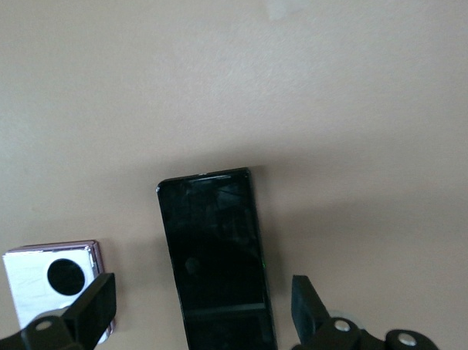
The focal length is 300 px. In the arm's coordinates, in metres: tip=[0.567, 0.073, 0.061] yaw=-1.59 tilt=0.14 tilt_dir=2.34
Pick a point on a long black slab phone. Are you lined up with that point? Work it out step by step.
Long black slab phone: at (217, 257)
Going straight down, the gripper lands at: (217, 238)
Offset right in the image: about 0.000 m
Offset up in the image: about -0.015 m
Image right, in the arm's axes = (cos(yaw), sin(yaw)) = (cos(-1.59), sin(-1.59)) = (-0.019, -1.000)
Image up, in the arm's axes = (-sin(yaw), cos(yaw)) = (1.000, -0.019)
Move = offset right * image right + offset up * image up = 0.000 * (-0.019, -1.000) + (-0.015) * (1.000, -0.019) = (-0.015, 0.000) m
Goal = tip + move = (0.567, 0.073) + (-0.015, 0.000) = (0.552, 0.073) m
Length of the move = sqrt((-0.015)^2 + 0.000^2) = 0.015 m
Lined up (within 0.02 m)? 0.015 < 0.02, so yes
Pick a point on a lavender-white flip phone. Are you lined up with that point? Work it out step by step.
Lavender-white flip phone: at (52, 284)
Going straight down, the gripper lands at: (217, 238)
Offset right in the image: about -0.135 m
Offset up in the image: about -0.043 m
Image right, in the arm's axes = (cos(yaw), sin(yaw)) = (cos(-1.59), sin(-1.59)) = (-0.019, -1.000)
Image up, in the arm's axes = (-sin(yaw), cos(yaw)) = (1.000, -0.019)
Move = offset right * image right + offset up * image up = -0.135 * (-0.019, -1.000) + (-0.043) * (1.000, -0.019) = (-0.040, 0.136) m
Goal = tip + move = (0.567, 0.073) + (-0.040, 0.136) = (0.527, 0.209) m
Length of the move = sqrt((-0.040)^2 + 0.136^2) = 0.142 m
Lined up (within 0.02 m)? 0.142 >= 0.02, so no
